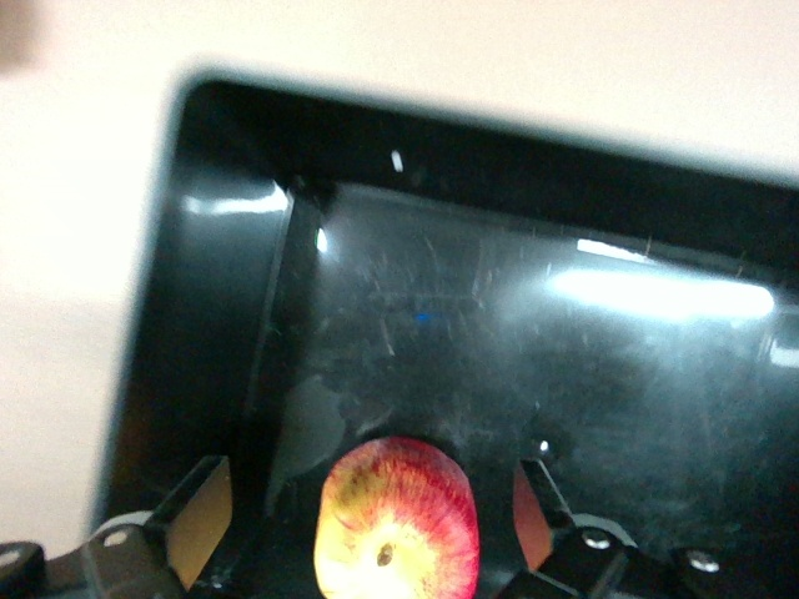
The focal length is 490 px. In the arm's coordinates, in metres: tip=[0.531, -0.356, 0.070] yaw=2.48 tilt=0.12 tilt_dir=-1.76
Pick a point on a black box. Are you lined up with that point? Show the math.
Black box: pixel (220, 325)
Where the gripper would land: (380, 467)
Error right in the image ≈ -0.069 m
Error up in the image ≈ 0.056 m
Image right, in the arm's axes = (cos(yaw), sin(yaw)) = (cos(2.48), sin(2.48)) = (-0.789, 0.614)
Image up, in the arm's axes = (-sin(yaw), cos(yaw)) = (-0.614, -0.789)
Move = error right × image right + error up × image up = -0.069 × (-0.789, 0.614) + 0.056 × (-0.614, -0.789) = (0.020, -0.087) m
New position = tip + move = (0.531, -0.356) + (0.020, -0.087) = (0.551, -0.443) m
Distance to move = √(0.020² + (-0.087)²) = 0.089 m
Lined up (within 0.02 m)? 0.089 ≥ 0.02, so no
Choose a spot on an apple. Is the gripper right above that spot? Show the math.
Apple: pixel (396, 524)
Where the gripper would land: (380, 467)
Error right in the image ≈ 0.006 m
Error up in the image ≈ -0.018 m
Image right, in the arm's axes = (cos(yaw), sin(yaw)) = (cos(2.48), sin(2.48)) = (-0.789, 0.614)
Image up, in the arm's axes = (-sin(yaw), cos(yaw)) = (-0.614, -0.789)
Move = error right × image right + error up × image up = 0.006 × (-0.789, 0.614) + (-0.018) × (-0.614, -0.789) = (0.006, 0.018) m
New position = tip + move = (0.531, -0.356) + (0.006, 0.018) = (0.537, -0.338) m
Distance to move = √(0.006² + 0.018²) = 0.019 m
Lined up (within 0.02 m)? 0.019 < 0.02, so yes
